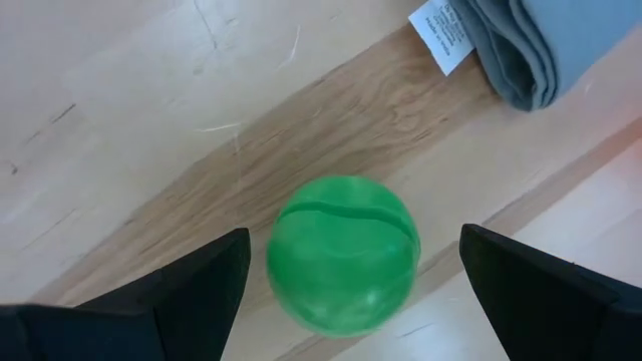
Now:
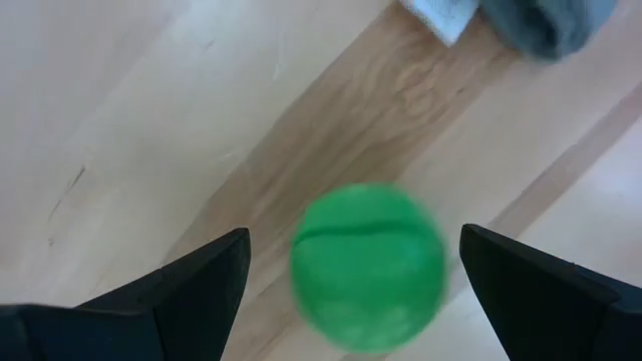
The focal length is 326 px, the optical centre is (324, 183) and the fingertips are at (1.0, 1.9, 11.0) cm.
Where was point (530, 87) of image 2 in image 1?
[504, 130]
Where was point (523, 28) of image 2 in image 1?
[505, 77]
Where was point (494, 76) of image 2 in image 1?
[475, 113]
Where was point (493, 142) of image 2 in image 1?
[464, 172]
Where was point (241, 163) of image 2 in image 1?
[232, 138]
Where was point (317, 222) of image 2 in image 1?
[308, 197]
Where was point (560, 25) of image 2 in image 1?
[537, 81]
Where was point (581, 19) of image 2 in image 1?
[552, 81]
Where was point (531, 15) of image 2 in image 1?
[514, 67]
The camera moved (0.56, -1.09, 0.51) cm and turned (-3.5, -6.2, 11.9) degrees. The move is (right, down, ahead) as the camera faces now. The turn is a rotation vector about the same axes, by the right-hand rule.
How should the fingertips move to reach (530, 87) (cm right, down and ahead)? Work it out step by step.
In image 1: (504, 130)
Lens distortion: small
Without the rotation = (504, 130) rotated by (3.5, 6.2, -11.9) degrees = (538, 62)
Disparity in y = 62 - 87 = -25 px
Pixels from centre = 62 - 183 = -121 px
Depth = (focal length · move down - pixels from centre · move ahead) / disparity = (326 · (-1.09) - (-121) · 0.51) / (-25) = (-355.34 - (-61.71)) / (-25) = -293.63 / (-25) = 11.7 cm
Right of the camera = (x - centre x) · depth / focal length = (530 - 324) · 11.7 / 326 = 7.4 cm
Down from the camera = (y - centre y) · depth / focal length = (87 - 183) · 11.7 / 326 = -3.4 cm
From the fingertips = (right, down, depth) - fingertips = (7.4, -3.4, 11.7) - (1.0, 1.9, 11.0) = (6.4, -5.3, 0.7) cm
Between the fingers? no
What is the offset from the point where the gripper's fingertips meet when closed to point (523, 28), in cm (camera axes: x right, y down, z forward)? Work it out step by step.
In image 1: (505, 77)
Lens distortion: small
Without the rotation = (505, 77) rotated by (3.5, 6.2, -11.9) degrees = (529, 4)
Disparity in y = 4 - 28 = -24 px
Pixels from centre = 4 - 183 = -179 px
Depth = (focal length · move down - pixels from centre · move ahead) / disparity = (326 · (-1.09) - (-179) · 0.51) / (-24) = (-355.34 - (-91.29)) / (-24) = -264.05 / (-24) = 11.0 cm
Right of the camera = (x - centre x) · depth / focal length = (523 - 324) · 11.0 / 326 = 6.7 cm
Down from the camera = (y - centre y) · depth / focal length = (28 - 183) · 11.0 / 326 = -5.2 cm
From the fingertips = (right, down, depth) - fingertips = (6.7, -5.2, 11.0) - (1.0, 1.9, 11.0) = (5.7, -7.1, 0.0) cm
Between the fingers? no
